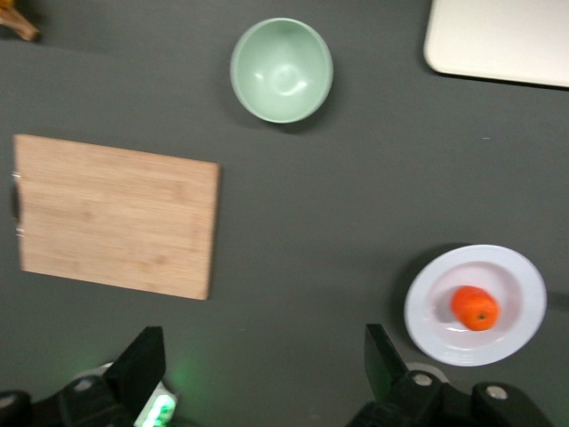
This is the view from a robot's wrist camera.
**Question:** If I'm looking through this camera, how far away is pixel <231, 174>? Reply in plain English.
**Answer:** The distance between the lens and pixel <231, 174> is 55.8cm.

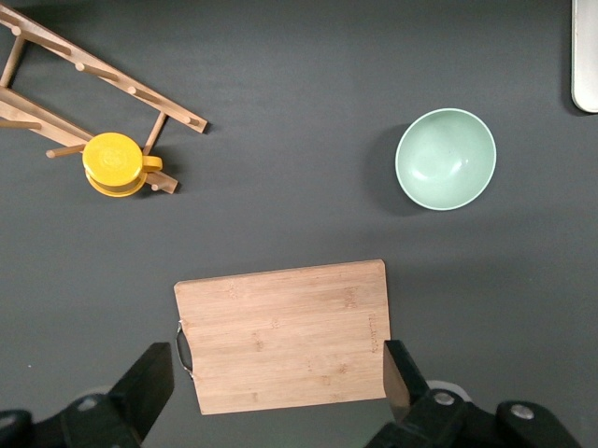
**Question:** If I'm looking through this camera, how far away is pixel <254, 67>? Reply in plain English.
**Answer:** The distance between the lens and pixel <254, 67> is 51.0cm.

